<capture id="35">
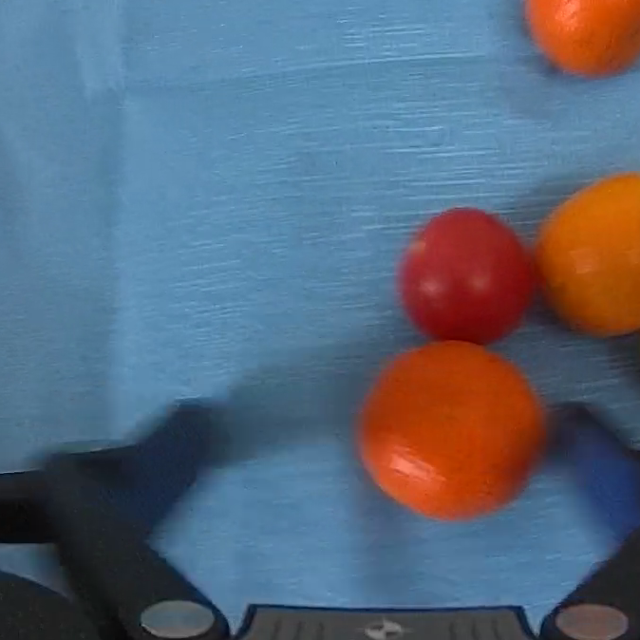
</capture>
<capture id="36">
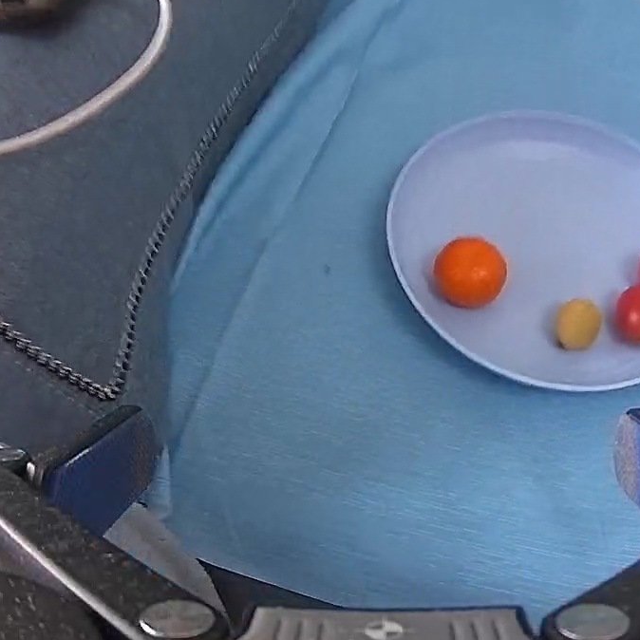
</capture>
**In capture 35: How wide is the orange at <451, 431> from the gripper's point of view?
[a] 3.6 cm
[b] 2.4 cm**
a

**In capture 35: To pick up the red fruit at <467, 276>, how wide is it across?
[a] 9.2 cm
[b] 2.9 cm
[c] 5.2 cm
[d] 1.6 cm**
b

